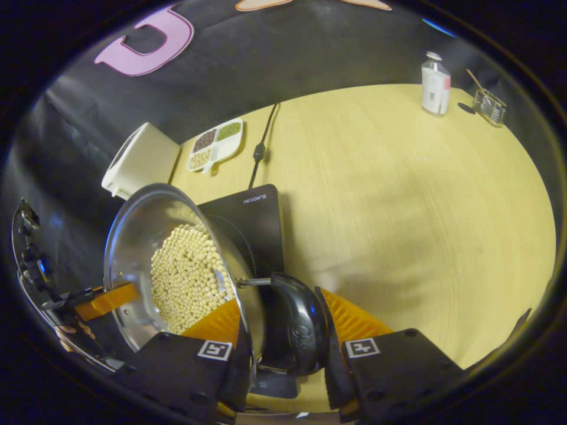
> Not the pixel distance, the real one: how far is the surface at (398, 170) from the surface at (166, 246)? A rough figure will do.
349 mm
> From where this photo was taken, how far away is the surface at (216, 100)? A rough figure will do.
320 mm
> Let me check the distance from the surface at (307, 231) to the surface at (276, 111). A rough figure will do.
340 mm
